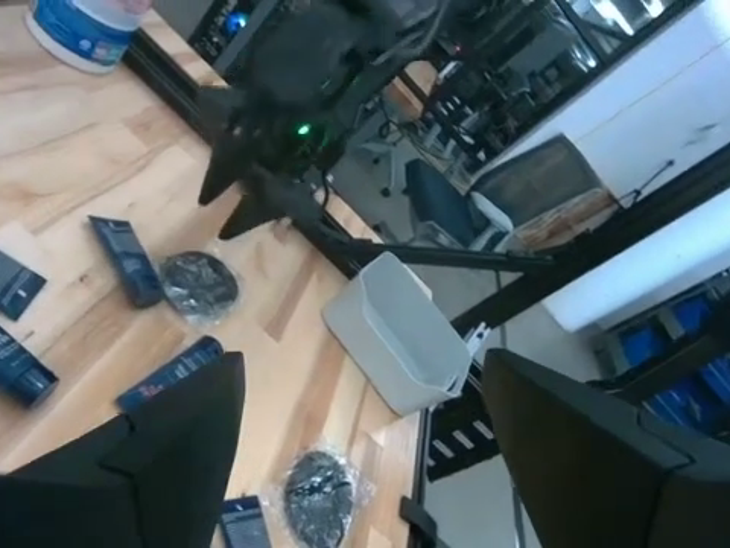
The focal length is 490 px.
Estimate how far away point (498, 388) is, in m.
0.100
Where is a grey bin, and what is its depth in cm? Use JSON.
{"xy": [371, 334], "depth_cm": 61.4}
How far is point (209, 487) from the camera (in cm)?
8.2
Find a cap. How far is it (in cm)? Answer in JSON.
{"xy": [37, 381], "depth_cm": 33.2}
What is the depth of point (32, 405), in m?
0.331
